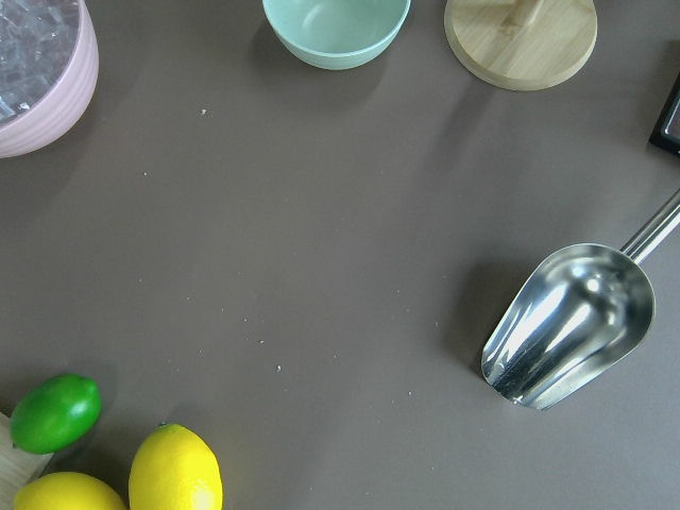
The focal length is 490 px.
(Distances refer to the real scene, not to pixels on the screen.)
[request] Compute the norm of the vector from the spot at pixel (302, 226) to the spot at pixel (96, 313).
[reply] Approximately 19.8 centimeters.
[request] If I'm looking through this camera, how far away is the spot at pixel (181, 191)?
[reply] Approximately 46.0 centimeters.
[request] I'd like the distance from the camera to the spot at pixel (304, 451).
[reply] Approximately 40.8 centimeters.
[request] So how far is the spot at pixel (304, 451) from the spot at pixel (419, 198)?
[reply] Approximately 24.4 centimeters.
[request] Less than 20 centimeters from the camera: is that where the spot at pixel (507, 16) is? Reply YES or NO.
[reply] NO.
